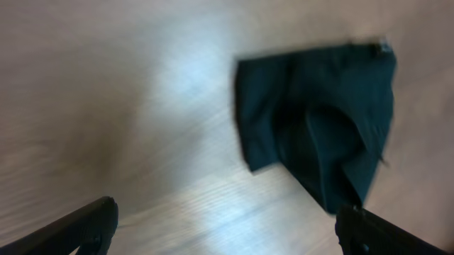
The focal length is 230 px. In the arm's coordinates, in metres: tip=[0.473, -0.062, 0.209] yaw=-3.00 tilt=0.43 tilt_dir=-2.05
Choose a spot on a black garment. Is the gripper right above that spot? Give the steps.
Black garment: at (314, 93)
Where the gripper would land: (184, 135)
Offset right in the image ≈ 0.157 m
Offset up in the image ≈ 0.057 m
Image right, in the arm's axes = (cos(yaw), sin(yaw)) = (cos(-3.00), sin(-3.00)) = (-0.990, -0.141)
Image up, in the arm's axes = (-sin(yaw), cos(yaw)) = (0.141, -0.990)
Move = offset right * image right + offset up * image up = 0.157 * (-0.990, -0.141) + 0.057 * (0.141, -0.990) = (-0.147, -0.079) m
Goal = tip + move = (0.473, -0.062) + (-0.147, -0.079) = (0.326, -0.141) m
Distance to move = sqrt((-0.147)^2 + (-0.079)^2) = 0.167 m
Lined up (within 0.02 m)? 0.167 >= 0.02, so no
